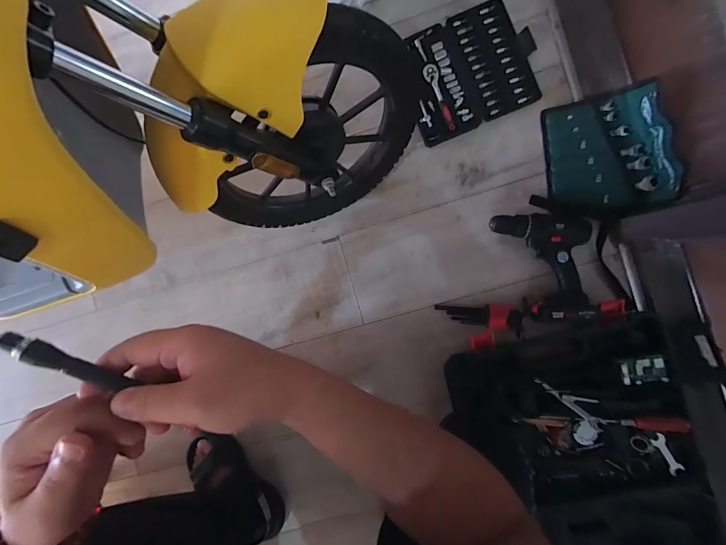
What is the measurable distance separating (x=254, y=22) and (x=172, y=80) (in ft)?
0.350

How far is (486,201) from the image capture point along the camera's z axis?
2.316 ft

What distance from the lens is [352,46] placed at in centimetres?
42.8

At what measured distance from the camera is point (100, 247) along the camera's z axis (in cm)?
40.8

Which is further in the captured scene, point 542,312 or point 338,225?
point 338,225

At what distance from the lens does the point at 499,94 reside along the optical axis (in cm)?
68.6

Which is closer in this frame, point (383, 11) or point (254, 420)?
point (254, 420)

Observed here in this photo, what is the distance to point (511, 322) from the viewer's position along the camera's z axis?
0.696 m

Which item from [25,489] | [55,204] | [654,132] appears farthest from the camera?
[654,132]

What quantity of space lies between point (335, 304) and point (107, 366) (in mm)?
526

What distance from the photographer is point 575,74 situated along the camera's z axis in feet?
2.218

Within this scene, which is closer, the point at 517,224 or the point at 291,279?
the point at 517,224

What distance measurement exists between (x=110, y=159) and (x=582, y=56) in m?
0.847

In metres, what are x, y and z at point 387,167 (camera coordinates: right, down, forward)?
(0.047, -0.200, 0.653)

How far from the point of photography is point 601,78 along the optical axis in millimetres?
651

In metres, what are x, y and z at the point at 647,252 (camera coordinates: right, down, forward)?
(0.532, -0.037, 0.641)

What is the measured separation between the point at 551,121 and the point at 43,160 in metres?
0.777

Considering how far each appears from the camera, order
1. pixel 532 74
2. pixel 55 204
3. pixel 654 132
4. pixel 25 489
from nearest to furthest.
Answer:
pixel 25 489
pixel 55 204
pixel 654 132
pixel 532 74

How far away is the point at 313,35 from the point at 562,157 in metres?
0.543

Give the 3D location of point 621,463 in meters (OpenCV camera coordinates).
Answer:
(0.492, 0.363, 0.653)

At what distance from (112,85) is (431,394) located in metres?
0.682

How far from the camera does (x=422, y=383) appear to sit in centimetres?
70.7

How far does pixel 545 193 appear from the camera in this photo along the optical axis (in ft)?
2.256
